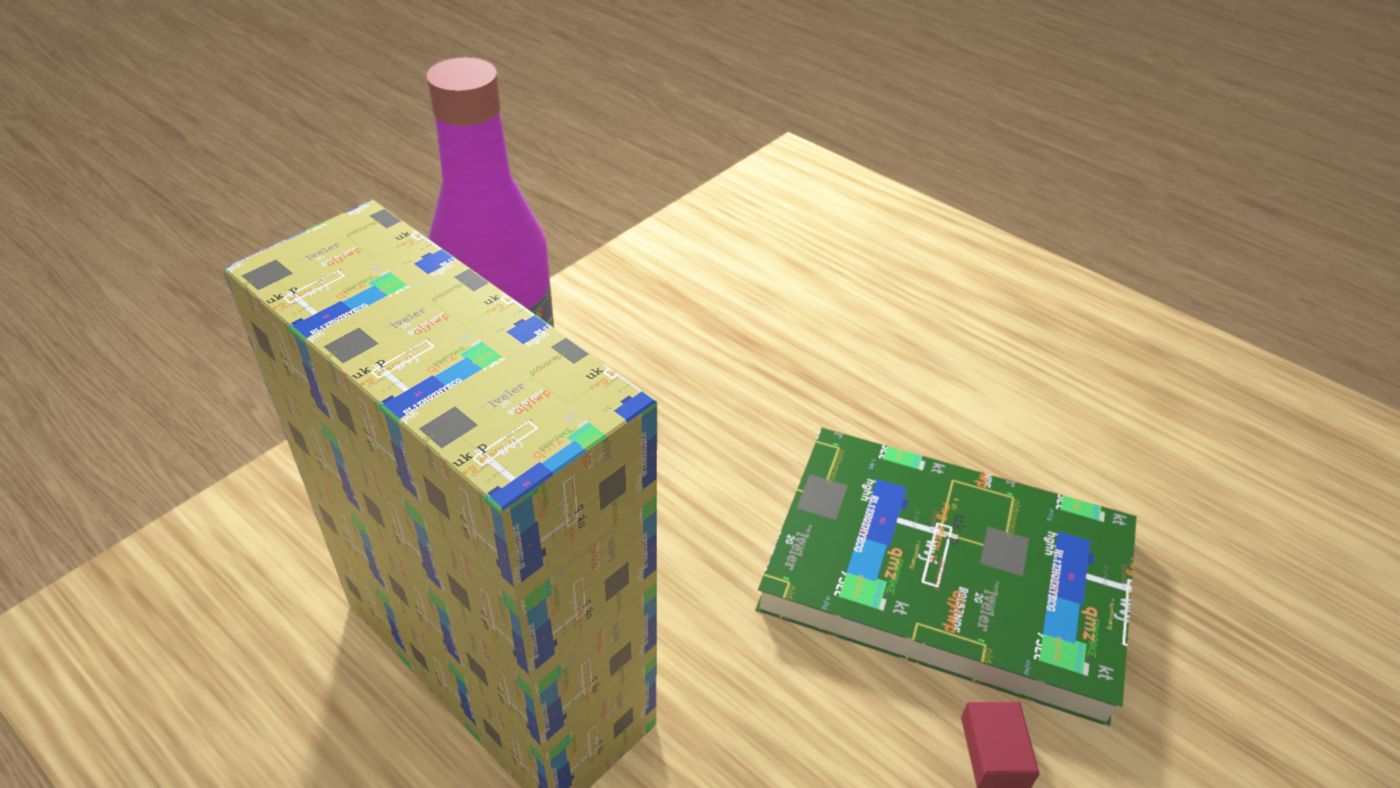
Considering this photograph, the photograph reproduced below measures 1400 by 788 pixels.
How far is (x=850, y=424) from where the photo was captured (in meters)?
0.62

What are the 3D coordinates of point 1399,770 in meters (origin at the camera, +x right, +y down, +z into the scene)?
(0.326, 0.176, 0.472)

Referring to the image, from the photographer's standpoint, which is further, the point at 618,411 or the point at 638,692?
the point at 638,692

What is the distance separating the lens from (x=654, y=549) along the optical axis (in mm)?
378

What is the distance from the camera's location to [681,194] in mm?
2192

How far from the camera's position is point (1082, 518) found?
549 mm

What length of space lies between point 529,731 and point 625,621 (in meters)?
0.06

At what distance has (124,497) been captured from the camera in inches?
61.26

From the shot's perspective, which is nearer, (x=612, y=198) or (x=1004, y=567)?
(x=1004, y=567)

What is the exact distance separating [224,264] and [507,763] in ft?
5.87

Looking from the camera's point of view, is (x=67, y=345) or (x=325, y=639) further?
(x=67, y=345)

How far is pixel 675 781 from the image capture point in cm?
45.7

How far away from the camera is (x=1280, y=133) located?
8.071ft

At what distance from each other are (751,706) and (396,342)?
255 millimetres

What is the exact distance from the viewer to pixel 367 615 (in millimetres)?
498

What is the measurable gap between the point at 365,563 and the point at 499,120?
207mm

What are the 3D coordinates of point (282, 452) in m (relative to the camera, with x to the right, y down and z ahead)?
(-0.244, 0.034, 0.590)
